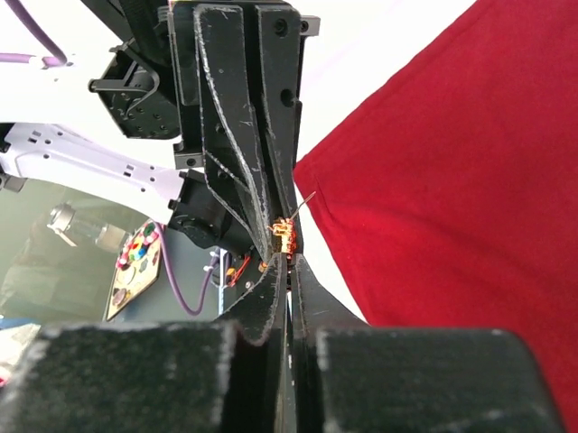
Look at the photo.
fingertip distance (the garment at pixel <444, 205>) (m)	0.26
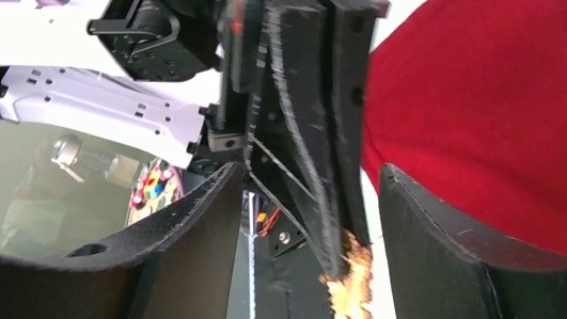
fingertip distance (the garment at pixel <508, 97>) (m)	0.29
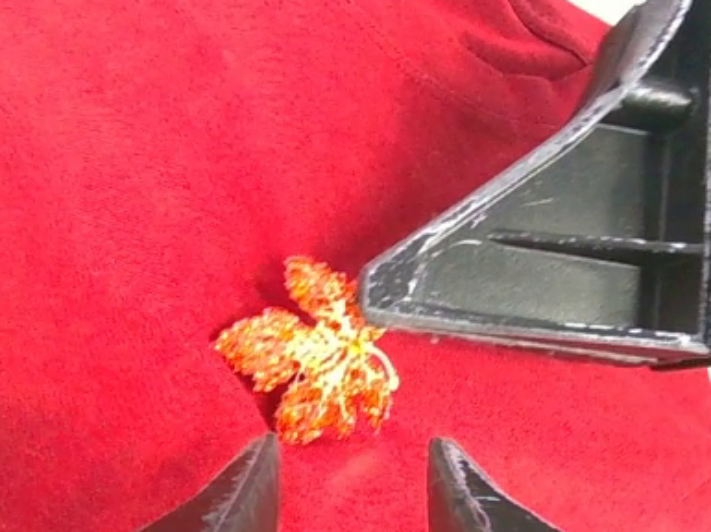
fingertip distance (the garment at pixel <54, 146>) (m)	0.10
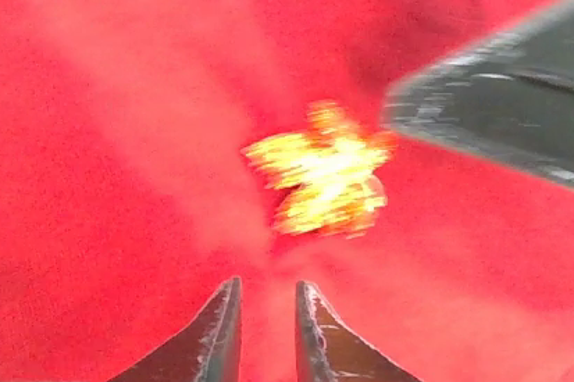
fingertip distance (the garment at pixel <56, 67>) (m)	0.10
